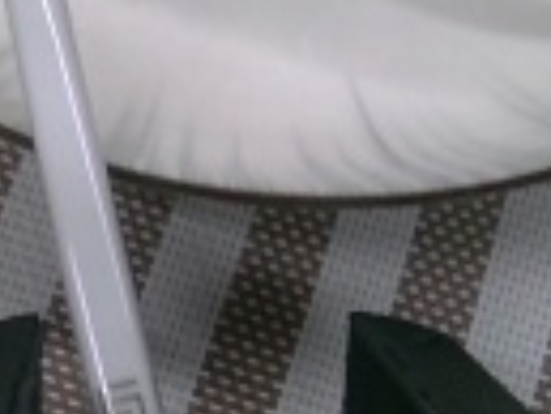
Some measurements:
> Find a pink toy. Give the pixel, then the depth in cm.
Pink toy not visible.
> What's the range from the camera to the spot at 437,19? In cm, please. Number only.
14.3
> Give the pixel coordinates of the white plate.
407,49
> Checking: how far is the spot at 386,236 from my camera right now? In cm, please. Number only.
14.0
